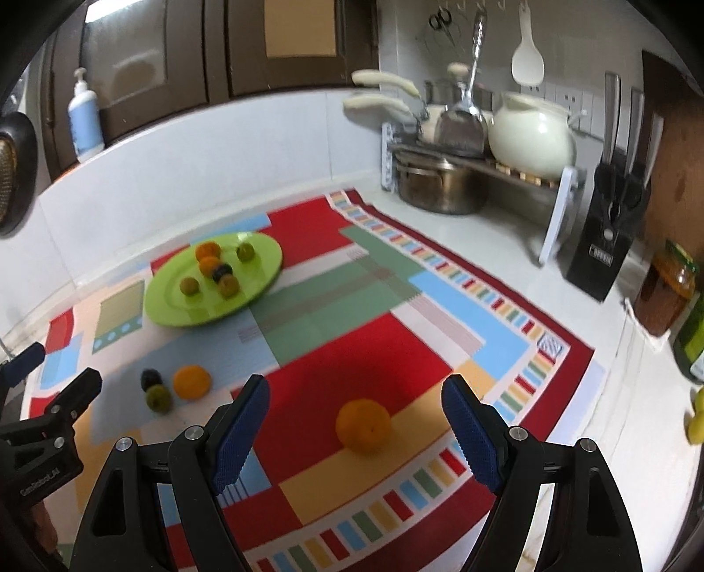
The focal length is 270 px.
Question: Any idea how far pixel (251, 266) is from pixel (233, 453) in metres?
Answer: 0.332m.

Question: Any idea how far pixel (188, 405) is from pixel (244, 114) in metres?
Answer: 0.450m.

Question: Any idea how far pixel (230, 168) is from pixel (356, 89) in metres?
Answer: 0.315m.

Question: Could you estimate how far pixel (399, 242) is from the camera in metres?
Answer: 0.414m.

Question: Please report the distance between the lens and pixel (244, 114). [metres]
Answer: 0.356m.

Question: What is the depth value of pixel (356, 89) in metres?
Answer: 0.449m.

